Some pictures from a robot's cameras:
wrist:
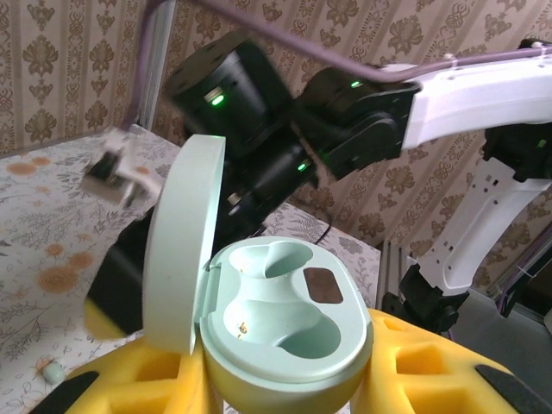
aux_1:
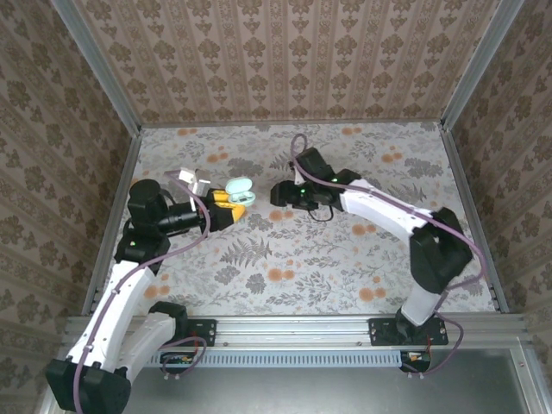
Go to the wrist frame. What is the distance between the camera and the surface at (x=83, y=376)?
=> ~6.1 cm.
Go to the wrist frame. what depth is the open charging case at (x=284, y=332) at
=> ~7.8 cm.
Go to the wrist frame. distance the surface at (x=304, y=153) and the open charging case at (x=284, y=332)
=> ~19.2 cm.
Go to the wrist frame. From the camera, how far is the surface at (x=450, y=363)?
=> ~6.4 cm.
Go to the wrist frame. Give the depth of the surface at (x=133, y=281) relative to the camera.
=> ~21.0 cm.
